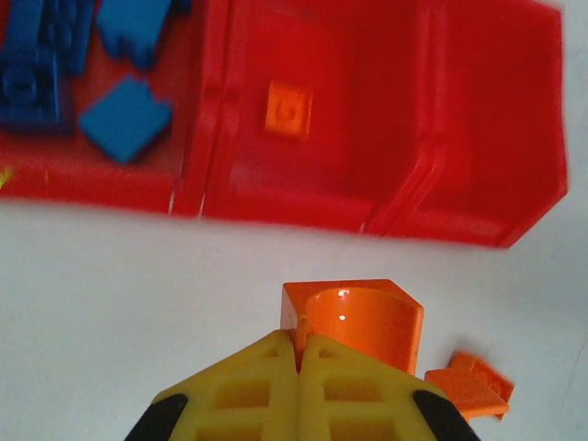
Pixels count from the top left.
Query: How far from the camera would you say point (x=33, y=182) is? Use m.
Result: 0.171 meters
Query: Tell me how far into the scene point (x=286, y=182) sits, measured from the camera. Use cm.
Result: 25.5 centimeters
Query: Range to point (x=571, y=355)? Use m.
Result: 0.344 meters
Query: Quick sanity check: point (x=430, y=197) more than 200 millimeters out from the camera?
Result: Yes
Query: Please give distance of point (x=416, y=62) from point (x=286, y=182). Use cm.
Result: 11.1 centimeters
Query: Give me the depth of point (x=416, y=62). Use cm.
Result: 21.5 centimeters
